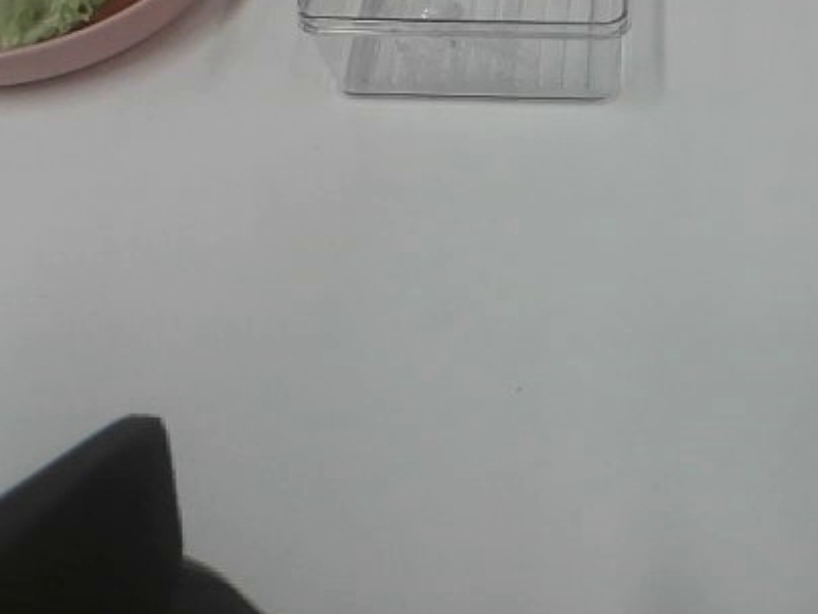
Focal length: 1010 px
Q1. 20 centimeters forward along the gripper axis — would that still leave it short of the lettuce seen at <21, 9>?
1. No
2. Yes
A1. 2

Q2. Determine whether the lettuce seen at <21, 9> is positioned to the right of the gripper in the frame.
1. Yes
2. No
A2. 2

